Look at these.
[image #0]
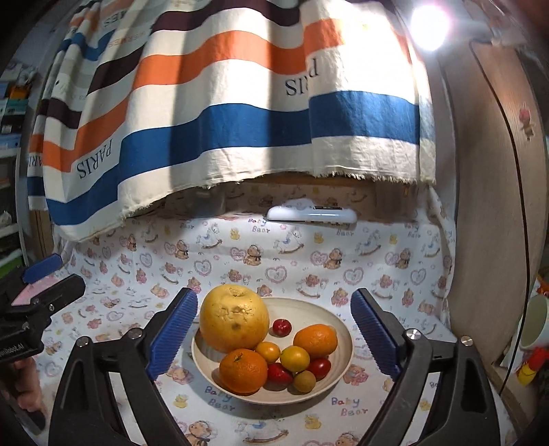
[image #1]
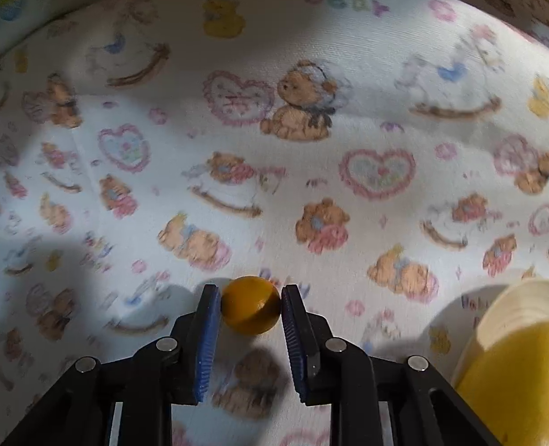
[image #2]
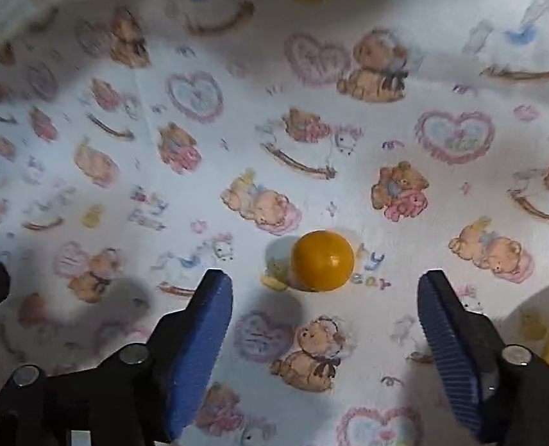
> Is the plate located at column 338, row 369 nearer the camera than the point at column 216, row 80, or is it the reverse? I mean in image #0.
I'd say the plate located at column 338, row 369.
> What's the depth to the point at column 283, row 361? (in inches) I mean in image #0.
I'd say 7.1 inches.
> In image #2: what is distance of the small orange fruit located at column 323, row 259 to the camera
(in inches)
Roughly 7.0 inches.
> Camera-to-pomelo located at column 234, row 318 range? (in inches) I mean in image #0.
Approximately 8.1 inches.
